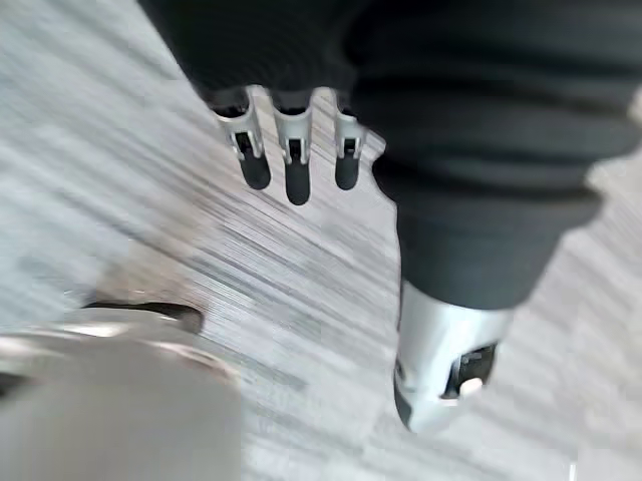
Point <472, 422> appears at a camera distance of 29 inches.
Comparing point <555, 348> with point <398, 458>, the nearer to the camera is point <398, 458>.
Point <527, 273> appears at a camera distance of 3 inches.
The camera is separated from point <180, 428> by 9 inches.
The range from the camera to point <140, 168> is 20 inches.
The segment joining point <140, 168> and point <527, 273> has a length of 23 inches.
